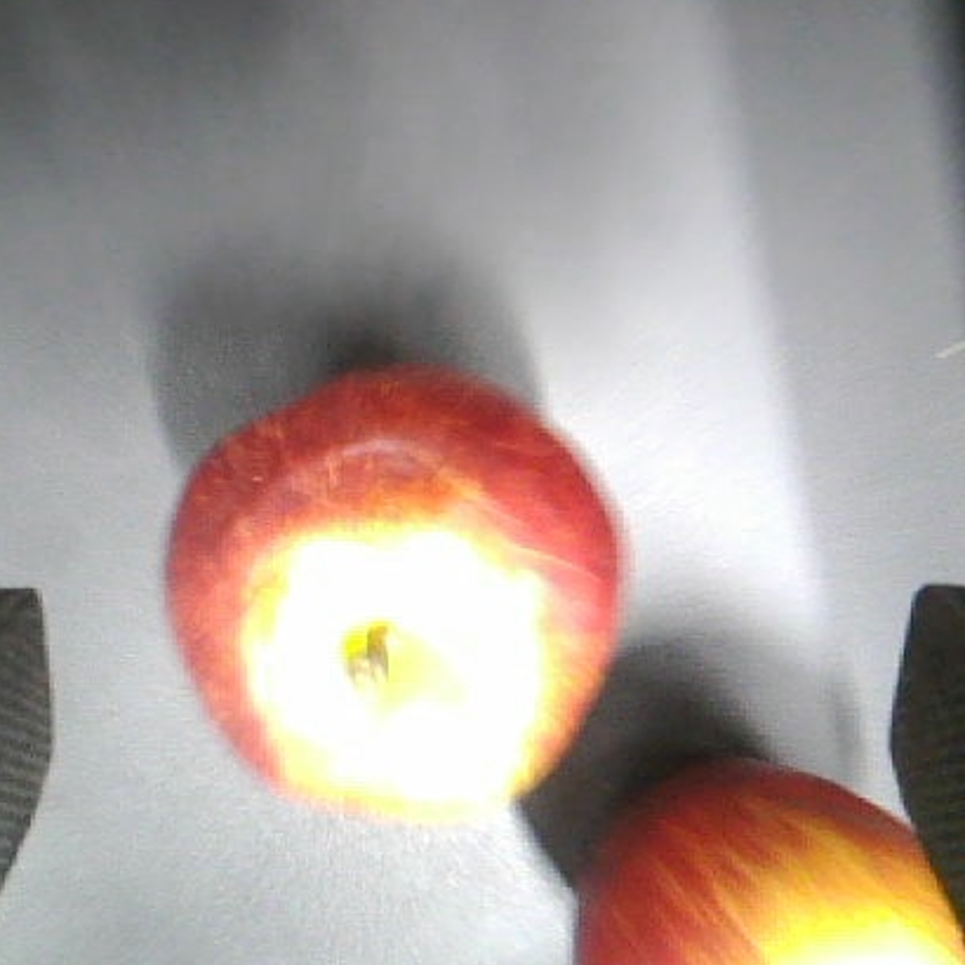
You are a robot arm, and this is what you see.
Is the gripper going to be short of the apple at pixel (396,549) even after moving 0.02m in the direction it points?
Options: No | Yes
Yes
How far does the apple at pixel (396,549) sit to either side of the jaws (m)?
0.010m left.
